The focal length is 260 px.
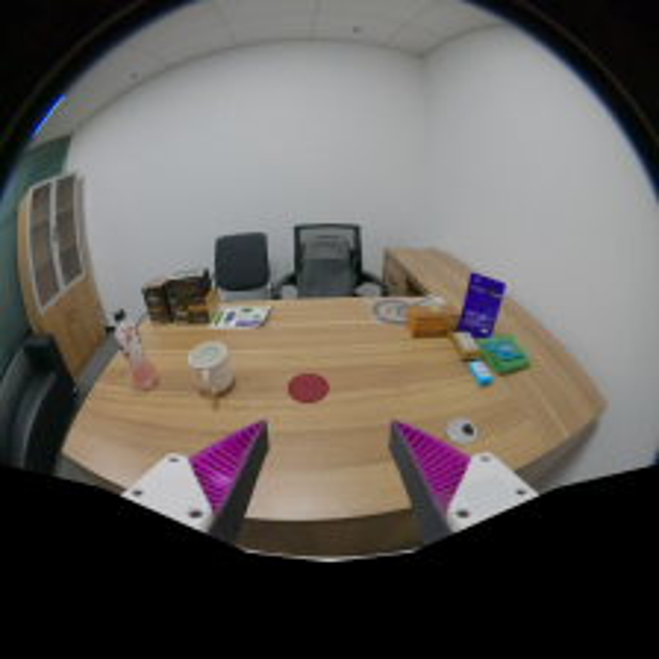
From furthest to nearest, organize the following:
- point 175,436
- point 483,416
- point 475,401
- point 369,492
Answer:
point 475,401
point 483,416
point 175,436
point 369,492

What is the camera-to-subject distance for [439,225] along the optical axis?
1.666m

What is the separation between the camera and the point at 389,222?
1862mm

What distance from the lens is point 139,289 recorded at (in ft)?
6.142

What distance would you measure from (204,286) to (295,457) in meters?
0.576

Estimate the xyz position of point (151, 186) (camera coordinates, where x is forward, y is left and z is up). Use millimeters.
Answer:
(1442, 1447, 1149)

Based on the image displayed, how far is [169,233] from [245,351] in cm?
170.6

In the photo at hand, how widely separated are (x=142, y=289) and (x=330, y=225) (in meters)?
1.186

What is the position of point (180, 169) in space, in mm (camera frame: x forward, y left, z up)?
(1433, 1150, 1230)

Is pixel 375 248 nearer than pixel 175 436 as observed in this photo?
No

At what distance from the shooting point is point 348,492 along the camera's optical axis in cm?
34.6

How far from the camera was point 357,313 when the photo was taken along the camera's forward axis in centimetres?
85.1

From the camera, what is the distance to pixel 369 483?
360mm

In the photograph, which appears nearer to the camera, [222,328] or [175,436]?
[175,436]

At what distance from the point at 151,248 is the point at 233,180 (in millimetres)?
917

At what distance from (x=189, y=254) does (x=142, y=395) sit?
1.668m

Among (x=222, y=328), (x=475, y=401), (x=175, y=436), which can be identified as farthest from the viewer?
(x=222, y=328)

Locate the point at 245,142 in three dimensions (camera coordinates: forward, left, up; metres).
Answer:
(1.425, 0.613, 1.351)

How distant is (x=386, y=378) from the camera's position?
582 millimetres

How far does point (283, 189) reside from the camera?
1.663 m

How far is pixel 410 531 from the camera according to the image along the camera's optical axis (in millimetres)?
506

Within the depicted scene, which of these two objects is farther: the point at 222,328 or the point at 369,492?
the point at 222,328

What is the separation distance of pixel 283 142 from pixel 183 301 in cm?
145.7
